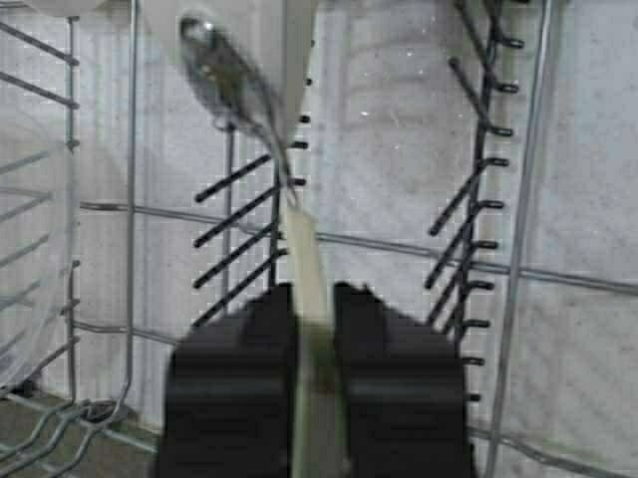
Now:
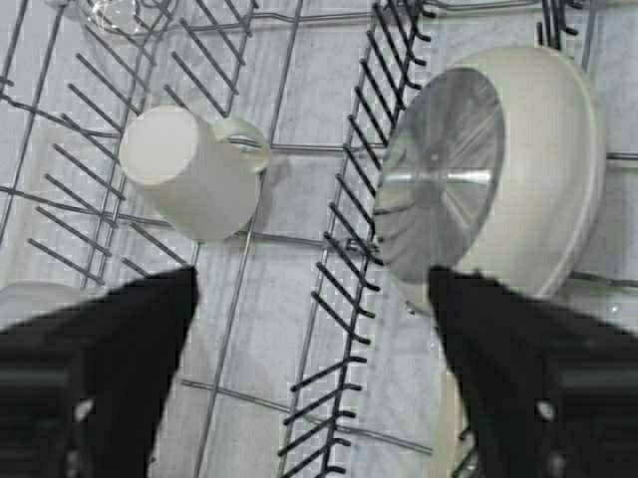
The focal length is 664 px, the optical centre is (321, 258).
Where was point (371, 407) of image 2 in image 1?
[323, 204]
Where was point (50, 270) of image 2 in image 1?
out of view
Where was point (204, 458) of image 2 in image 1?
[140, 289]
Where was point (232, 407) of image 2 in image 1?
[159, 225]
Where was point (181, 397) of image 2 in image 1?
[99, 223]
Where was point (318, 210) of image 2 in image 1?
out of view
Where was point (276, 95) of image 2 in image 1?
out of view
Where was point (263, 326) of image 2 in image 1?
[176, 120]
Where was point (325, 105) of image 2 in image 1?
out of view
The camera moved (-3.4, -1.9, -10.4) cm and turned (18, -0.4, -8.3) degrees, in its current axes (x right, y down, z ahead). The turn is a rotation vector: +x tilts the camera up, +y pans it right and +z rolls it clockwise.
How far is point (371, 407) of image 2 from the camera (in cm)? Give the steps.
In image 1: (323, 204)
Lens distortion: small
Without the rotation = (323, 204) rotated by (-18, 0.4, 8.3) degrees = (320, 416)
Disparity in x = 320 - 371 = -51 px
Pixels from centre = 320 - 321 = -1 px
Depth = (focal length · move right - pixels from centre · move ahead) / disparity = (664 · (-3.4) - (-1) · (-10.4)) / (-51) = (-2257.6 - 10.4) / (-51) = -2268 / (-51) = 44.5 cm
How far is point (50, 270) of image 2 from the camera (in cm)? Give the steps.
In image 1: out of view, so can't triangulate
Depth by eye ≈ 58.4 cm
